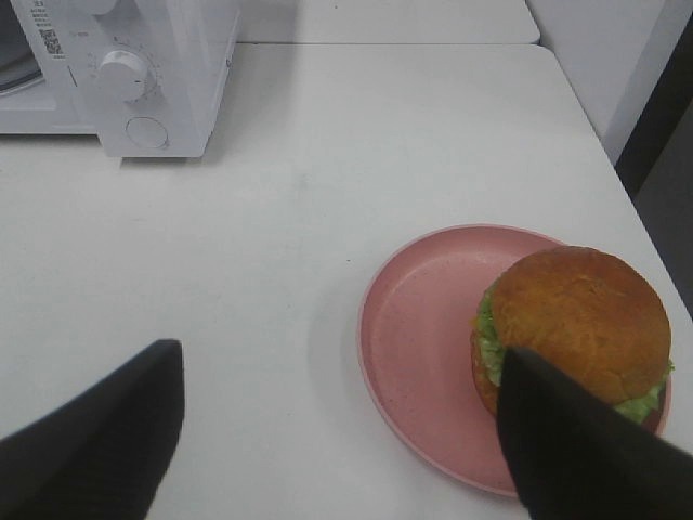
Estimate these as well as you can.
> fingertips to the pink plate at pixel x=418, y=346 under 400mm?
Yes
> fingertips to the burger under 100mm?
No
